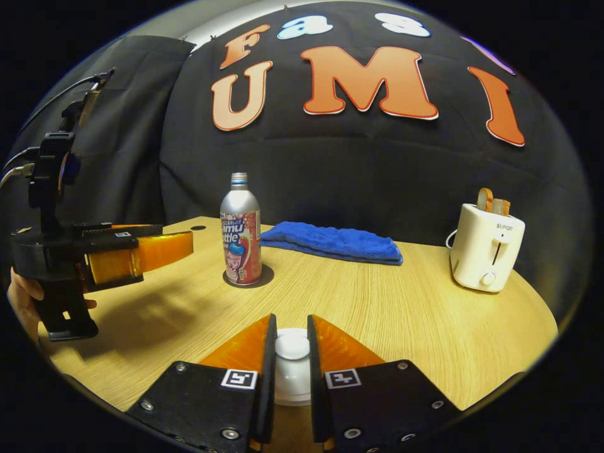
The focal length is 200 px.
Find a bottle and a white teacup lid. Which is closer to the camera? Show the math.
Bottle: pixel (241, 233), depth ≈ 29.7 cm
White teacup lid: pixel (292, 346), depth ≈ 11.0 cm
Compare the depths: 11.0 < 29.7
Closer to the camera: white teacup lid
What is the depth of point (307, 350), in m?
0.106
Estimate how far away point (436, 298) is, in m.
0.257
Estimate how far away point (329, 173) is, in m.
0.533
